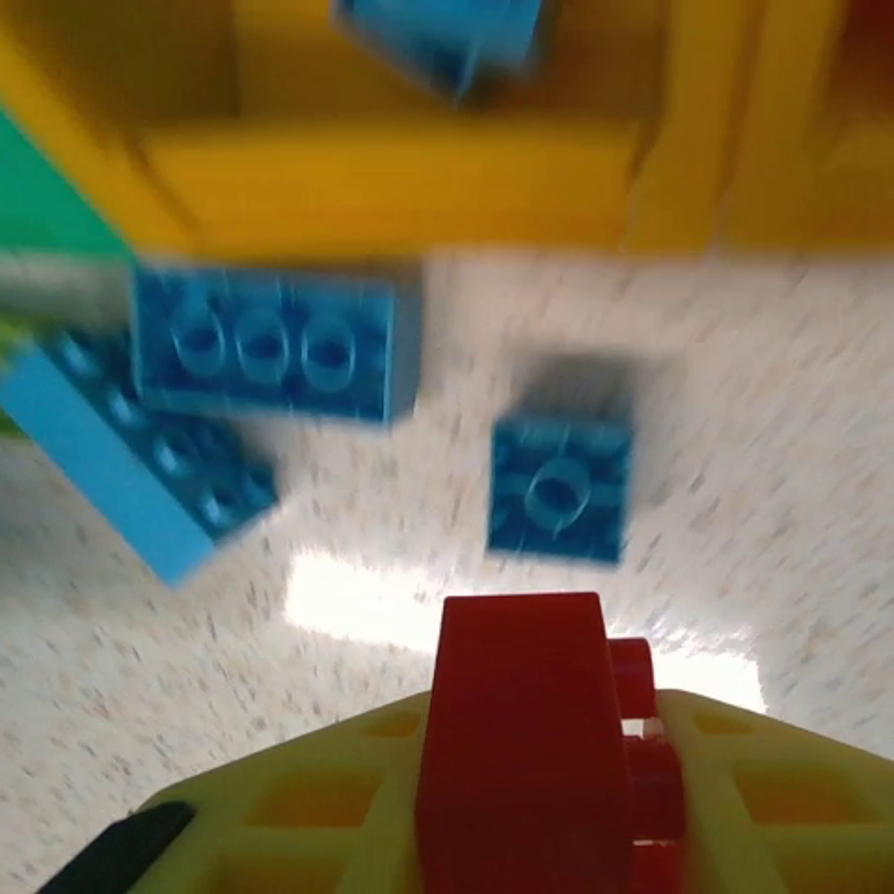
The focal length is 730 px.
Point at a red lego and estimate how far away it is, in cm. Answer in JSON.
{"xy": [513, 708], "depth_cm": 7.5}
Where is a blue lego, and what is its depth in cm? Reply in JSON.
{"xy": [446, 34], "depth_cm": 12.6}
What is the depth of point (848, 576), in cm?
18.2
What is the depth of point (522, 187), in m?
0.13
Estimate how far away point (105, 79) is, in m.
0.13
